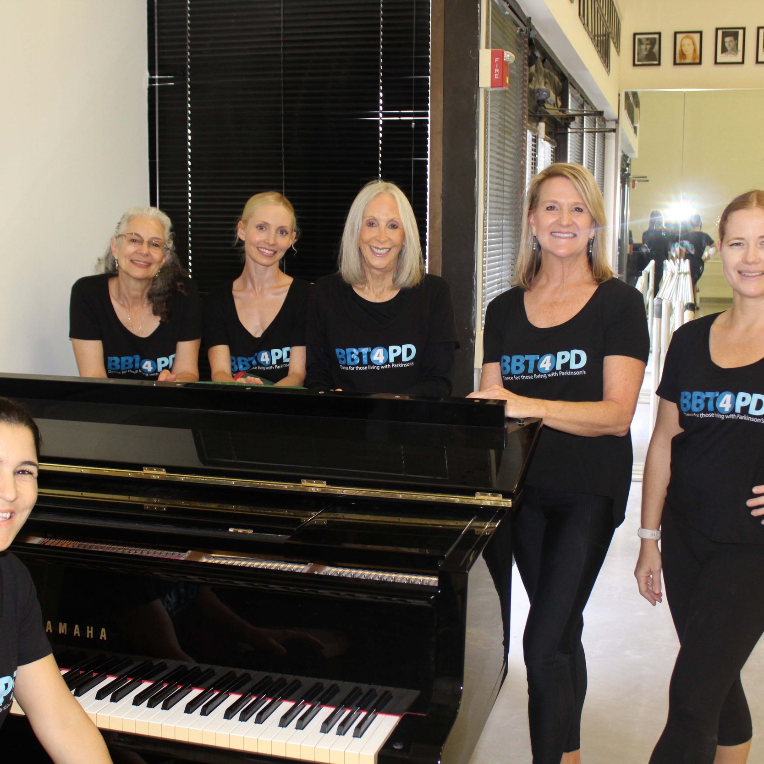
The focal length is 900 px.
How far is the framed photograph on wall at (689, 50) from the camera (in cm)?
941.4
